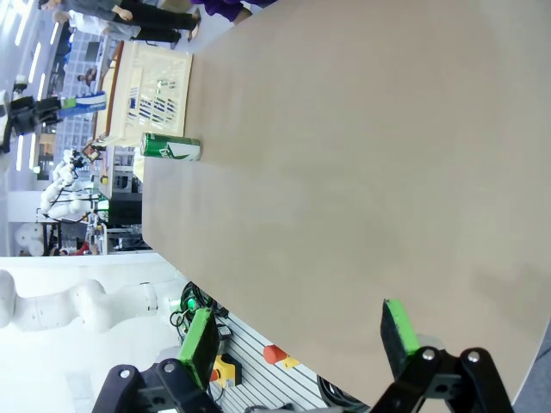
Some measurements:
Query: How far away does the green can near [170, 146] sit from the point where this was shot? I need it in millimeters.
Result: 602 mm from the camera.
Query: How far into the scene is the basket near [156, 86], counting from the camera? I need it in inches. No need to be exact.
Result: 26 in.
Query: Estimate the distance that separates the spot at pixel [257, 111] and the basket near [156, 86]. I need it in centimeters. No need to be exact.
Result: That's roughly 34 cm.
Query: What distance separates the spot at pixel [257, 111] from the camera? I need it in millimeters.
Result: Depth: 486 mm.
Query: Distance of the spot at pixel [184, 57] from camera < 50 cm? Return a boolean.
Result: false
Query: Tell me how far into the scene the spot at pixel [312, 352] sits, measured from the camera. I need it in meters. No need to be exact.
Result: I'd say 0.38 m.
